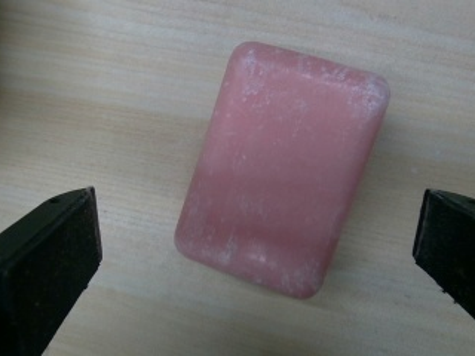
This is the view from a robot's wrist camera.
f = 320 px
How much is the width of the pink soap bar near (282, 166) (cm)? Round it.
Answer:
5 centimetres
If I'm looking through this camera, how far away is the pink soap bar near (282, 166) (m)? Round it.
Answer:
0.10 metres
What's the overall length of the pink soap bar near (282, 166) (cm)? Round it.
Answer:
7 centimetres
